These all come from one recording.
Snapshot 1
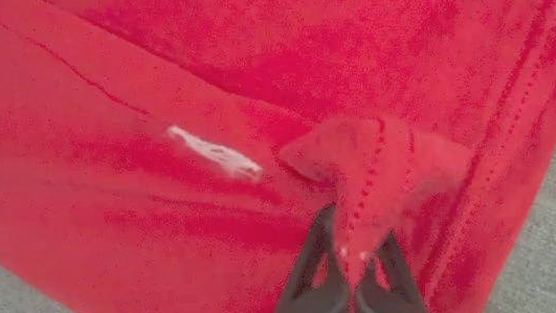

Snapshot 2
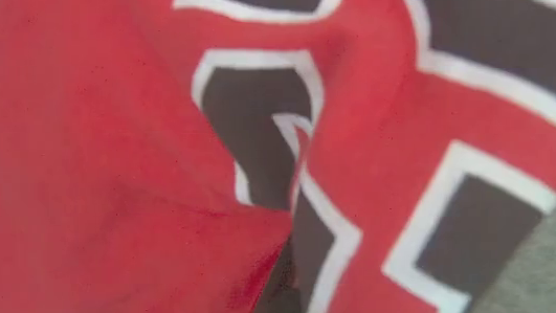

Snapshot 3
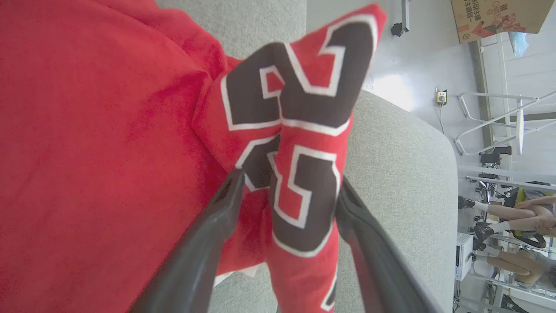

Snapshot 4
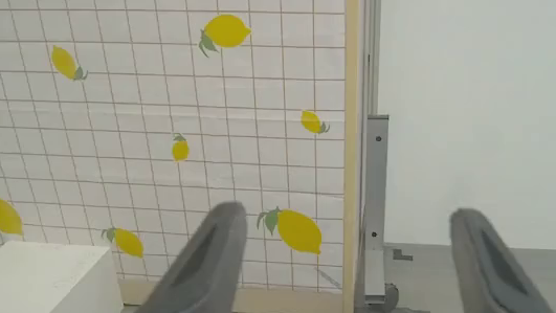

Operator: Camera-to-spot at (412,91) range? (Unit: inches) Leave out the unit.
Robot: 39.0
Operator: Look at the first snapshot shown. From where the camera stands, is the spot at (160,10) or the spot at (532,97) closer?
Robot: spot at (532,97)
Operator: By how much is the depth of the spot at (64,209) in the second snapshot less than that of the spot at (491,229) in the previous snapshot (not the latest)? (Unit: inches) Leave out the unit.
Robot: 73.2
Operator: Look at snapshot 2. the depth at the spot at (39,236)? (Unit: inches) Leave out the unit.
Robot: 6.0
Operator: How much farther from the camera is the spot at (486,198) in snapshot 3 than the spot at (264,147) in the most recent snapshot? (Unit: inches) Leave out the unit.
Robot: 51.3
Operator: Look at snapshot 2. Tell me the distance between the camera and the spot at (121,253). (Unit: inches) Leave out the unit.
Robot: 5.7
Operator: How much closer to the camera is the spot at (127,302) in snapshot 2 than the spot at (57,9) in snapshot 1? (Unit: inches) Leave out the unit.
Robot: 1.2
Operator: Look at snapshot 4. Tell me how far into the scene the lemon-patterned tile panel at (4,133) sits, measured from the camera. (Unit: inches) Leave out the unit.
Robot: 39.5
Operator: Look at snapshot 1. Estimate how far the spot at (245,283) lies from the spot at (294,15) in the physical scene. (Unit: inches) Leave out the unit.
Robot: 3.1
